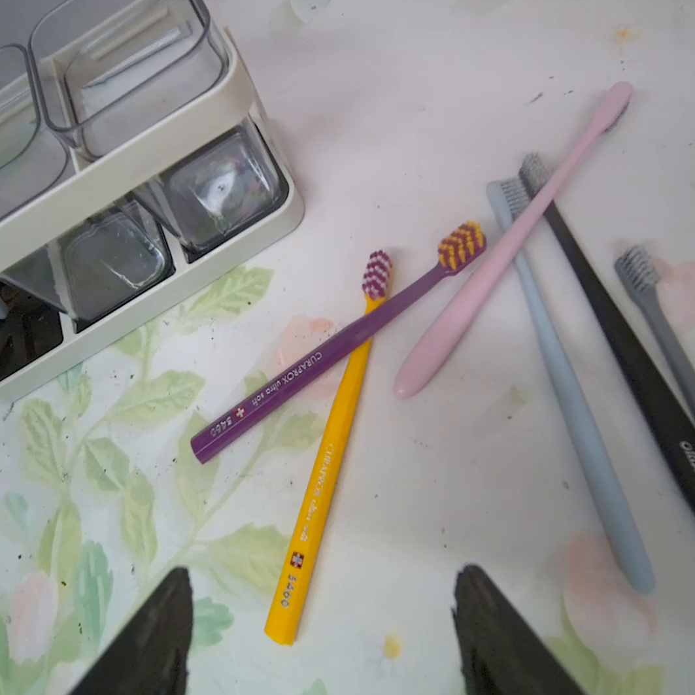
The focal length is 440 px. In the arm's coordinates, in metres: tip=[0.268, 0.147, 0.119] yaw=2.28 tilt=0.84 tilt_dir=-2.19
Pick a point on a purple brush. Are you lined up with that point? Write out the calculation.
Purple brush: at (317, 359)
Where the gripper would land if it went straight down: (390, 543)
Gap right in the image: about -0.032 m
Gap up in the image: about 0.080 m
Image right, in the arm's axes = (cos(yaw), sin(yaw)) = (cos(2.28), sin(2.28)) = (-0.651, 0.759)
Image up, in the arm's axes = (-sin(yaw), cos(yaw)) = (-0.759, -0.651)
Move = gap right * image right + gap up * image up = -0.032 * (-0.651, 0.759) + 0.080 * (-0.759, -0.651) = (-0.040, -0.076) m
Target = tip + move = (0.268, 0.147) + (-0.040, -0.076) = (0.228, 0.071) m
Length of the move = sqrt((-0.040)^2 + (-0.076)^2) = 0.086 m
Lined up (within 0.02 m)? 0.086 >= 0.02, so no
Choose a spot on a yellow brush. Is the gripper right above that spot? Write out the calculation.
Yellow brush: at (320, 467)
Where the gripper would land if it went straight down: (390, 543)
Gap right in the image: about -0.031 m
Gap up in the image: about 0.031 m
Image right, in the arm's axes = (cos(yaw), sin(yaw)) = (cos(2.28), sin(2.28)) = (-0.651, 0.759)
Image up, in the arm's axes = (-sin(yaw), cos(yaw)) = (-0.759, -0.651)
Move = gap right * image right + gap up * image up = -0.031 * (-0.651, 0.759) + 0.031 * (-0.759, -0.651) = (-0.003, -0.044) m
Target = tip + move = (0.268, 0.147) + (-0.003, -0.044) = (0.265, 0.103) m
Length of the move = sqrt((-0.003)^2 + (-0.044)^2) = 0.044 m
Lined up (within 0.02 m)? 0.044 >= 0.02, so no
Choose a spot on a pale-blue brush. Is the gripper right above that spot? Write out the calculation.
Pale-blue brush: at (574, 399)
Where the gripper would land if it went straight down: (390, 543)
Gap right in the image: about 0.085 m
Gap up in the image: about 0.058 m
Image right, in the arm's axes = (cos(yaw), sin(yaw)) = (cos(2.28), sin(2.28)) = (-0.651, 0.759)
Image up, in the arm's axes = (-sin(yaw), cos(yaw)) = (-0.759, -0.651)
Move = gap right * image right + gap up * image up = 0.085 * (-0.651, 0.759) + 0.058 * (-0.759, -0.651) = (-0.099, 0.027) m
Target = tip + move = (0.268, 0.147) + (-0.099, 0.027) = (0.169, 0.174) m
Length of the move = sqrt((-0.099)^2 + 0.027^2) = 0.103 m
Lined up (within 0.02 m)? 0.103 >= 0.02, so no
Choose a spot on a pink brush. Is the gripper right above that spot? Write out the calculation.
Pink brush: at (488, 271)
Where the gripper would land if it went straight down: (390, 543)
Gap right in the image: about 0.055 m
Gap up in the image: about 0.118 m
Image right, in the arm's axes = (cos(yaw), sin(yaw)) = (cos(2.28), sin(2.28)) = (-0.651, 0.759)
Image up, in the arm's axes = (-sin(yaw), cos(yaw)) = (-0.759, -0.651)
Move = gap right * image right + gap up * image up = 0.055 * (-0.651, 0.759) + 0.118 * (-0.759, -0.651) = (-0.125, -0.035) m
Target = tip + move = (0.268, 0.147) + (-0.125, -0.035) = (0.143, 0.112) m
Length of the move = sqrt((-0.125)^2 + (-0.035)^2) = 0.130 m
Lined up (within 0.02 m)? 0.130 >= 0.02, so no
